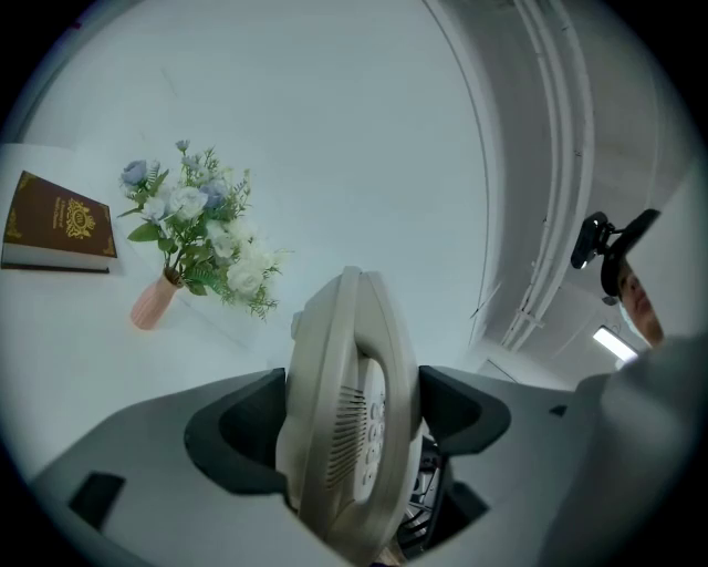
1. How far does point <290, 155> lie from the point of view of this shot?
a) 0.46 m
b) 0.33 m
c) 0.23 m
b
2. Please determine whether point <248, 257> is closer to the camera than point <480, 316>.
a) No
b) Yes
b
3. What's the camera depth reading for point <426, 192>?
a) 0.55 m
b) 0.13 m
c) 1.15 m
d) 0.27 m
a
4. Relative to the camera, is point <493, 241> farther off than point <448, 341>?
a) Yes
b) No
b
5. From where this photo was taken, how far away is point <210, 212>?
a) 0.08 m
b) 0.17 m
b
